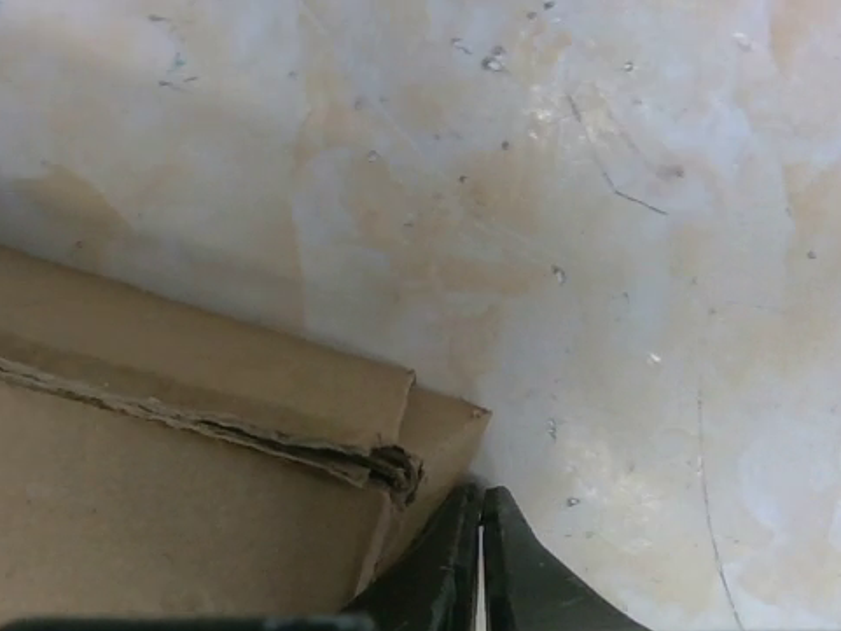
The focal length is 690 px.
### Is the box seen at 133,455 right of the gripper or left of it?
left

